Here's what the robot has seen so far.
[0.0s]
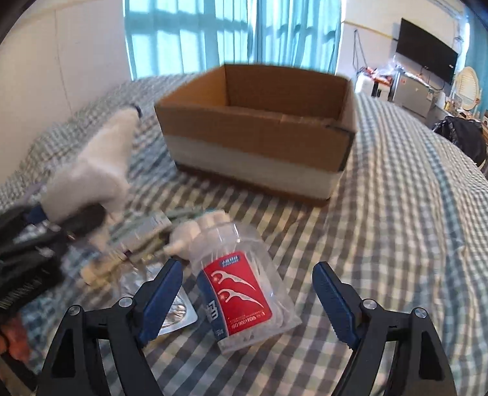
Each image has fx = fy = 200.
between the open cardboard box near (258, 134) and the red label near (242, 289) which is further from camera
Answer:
The open cardboard box
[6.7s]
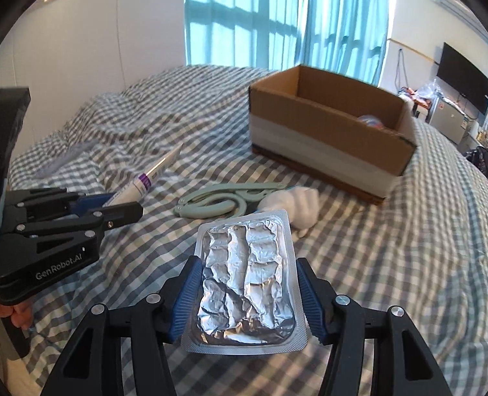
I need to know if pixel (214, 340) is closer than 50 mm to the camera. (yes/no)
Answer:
No
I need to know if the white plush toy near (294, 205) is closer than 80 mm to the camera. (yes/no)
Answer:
No
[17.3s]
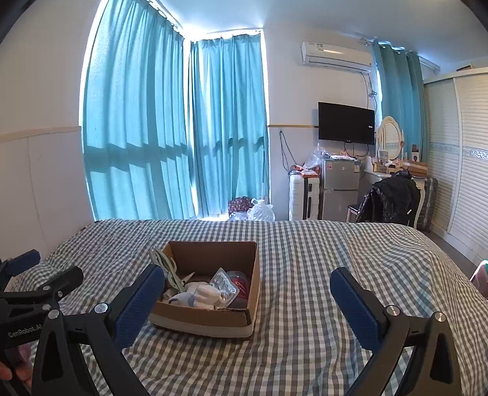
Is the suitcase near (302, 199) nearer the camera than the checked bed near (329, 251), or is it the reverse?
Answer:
The checked bed
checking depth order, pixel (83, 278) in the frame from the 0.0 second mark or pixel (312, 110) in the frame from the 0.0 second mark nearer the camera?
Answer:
Pixel (83, 278) in the frame from the 0.0 second mark
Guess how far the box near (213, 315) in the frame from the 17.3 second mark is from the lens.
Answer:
Around 267 mm
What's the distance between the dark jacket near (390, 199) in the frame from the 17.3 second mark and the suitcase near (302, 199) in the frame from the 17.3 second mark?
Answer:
Around 896 mm
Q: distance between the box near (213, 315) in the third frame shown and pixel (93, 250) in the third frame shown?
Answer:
Around 586 mm
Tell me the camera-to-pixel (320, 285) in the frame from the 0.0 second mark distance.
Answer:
Around 95 mm
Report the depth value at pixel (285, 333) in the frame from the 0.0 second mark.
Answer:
Around 126 mm
